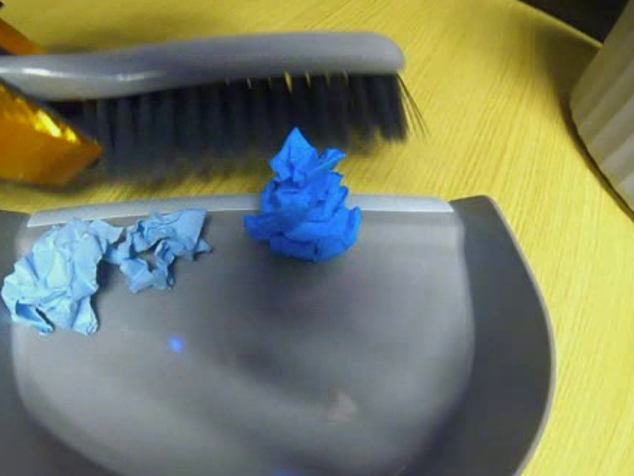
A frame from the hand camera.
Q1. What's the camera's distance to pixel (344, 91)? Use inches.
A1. 7.6 in, roughly.

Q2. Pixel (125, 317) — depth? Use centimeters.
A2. Its depth is about 16.7 cm.

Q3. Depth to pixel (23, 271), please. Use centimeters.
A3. Around 15.8 cm.

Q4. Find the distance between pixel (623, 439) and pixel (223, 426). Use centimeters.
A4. It comes to 19.9 cm.

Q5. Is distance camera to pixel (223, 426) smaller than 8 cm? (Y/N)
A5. N

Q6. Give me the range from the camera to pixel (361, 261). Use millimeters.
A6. That's 190 mm.

